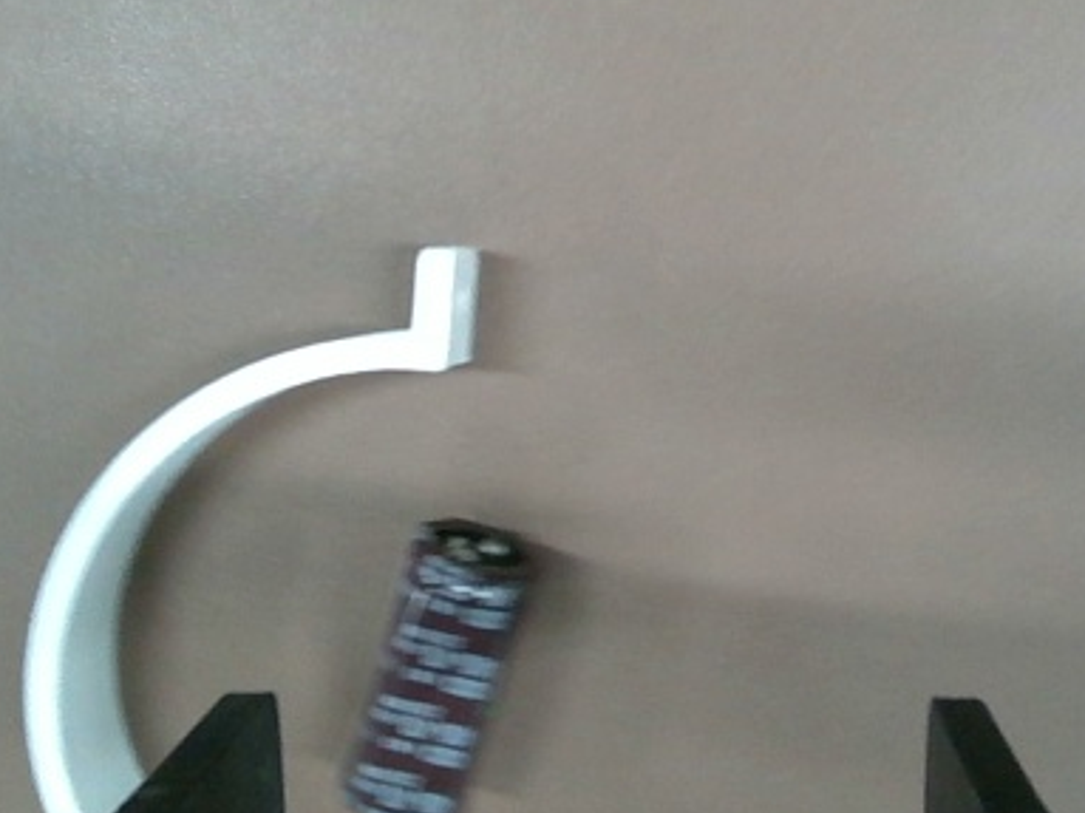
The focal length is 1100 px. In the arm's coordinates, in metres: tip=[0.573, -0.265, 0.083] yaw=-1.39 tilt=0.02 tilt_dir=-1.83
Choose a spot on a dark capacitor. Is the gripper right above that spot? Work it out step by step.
Dark capacitor: pixel (440, 675)
Spot straight below the gripper: (622, 573)
Gap right in the image ≈ -0.037 m
Gap up in the image ≈ -0.013 m
Image right, in the arm's axes = (cos(yaw), sin(yaw)) = (cos(-1.39), sin(-1.39)) = (0.180, -0.984)
Image up, in the arm's axes = (-sin(yaw), cos(yaw)) = (0.984, 0.180)
Move = gap right · image right + gap up · image up = -0.037 · (0.180, -0.984) + (-0.013) · (0.984, 0.180) = (-0.019, 0.034) m
Target = tip + move = (0.573, -0.265) + (-0.019, 0.034) = (0.554, -0.231) m
Length of the move = √((-0.019)² + 0.034²) = 0.039 m
Lined up (within 0.02 m)? 0.039 ≥ 0.02, so no
